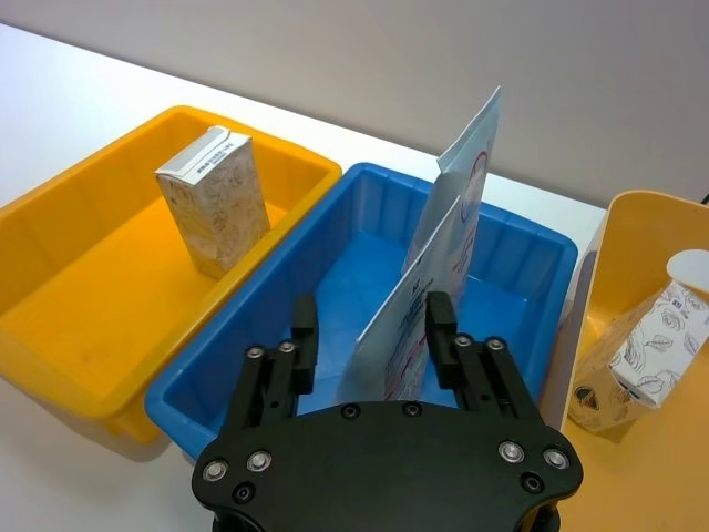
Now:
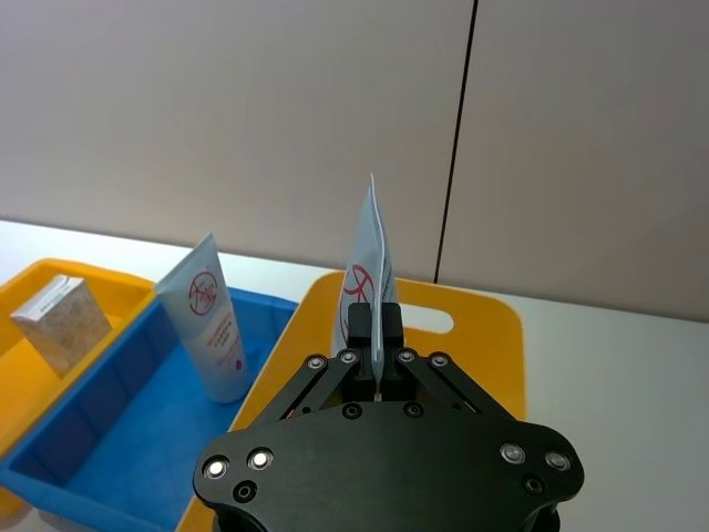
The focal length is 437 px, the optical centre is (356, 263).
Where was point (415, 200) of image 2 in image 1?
out of view
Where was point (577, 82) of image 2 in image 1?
out of view
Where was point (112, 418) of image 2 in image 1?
[269, 338]
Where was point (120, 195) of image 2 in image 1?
[272, 40]
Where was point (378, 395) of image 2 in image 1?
moved
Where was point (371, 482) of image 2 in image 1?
on the gripper
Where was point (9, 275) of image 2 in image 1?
[130, 126]
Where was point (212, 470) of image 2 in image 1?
on the gripper
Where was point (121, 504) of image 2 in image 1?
hidden
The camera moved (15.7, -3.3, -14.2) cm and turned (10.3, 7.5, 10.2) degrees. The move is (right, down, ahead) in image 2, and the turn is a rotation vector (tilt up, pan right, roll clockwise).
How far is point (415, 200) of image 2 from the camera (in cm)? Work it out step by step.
Same point in image 1: out of view, so can't triangulate
Estimated depth: about 52.9 cm
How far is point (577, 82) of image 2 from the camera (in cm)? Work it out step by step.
Same point in image 1: out of view, so can't triangulate
Estimated depth: about 40.4 cm
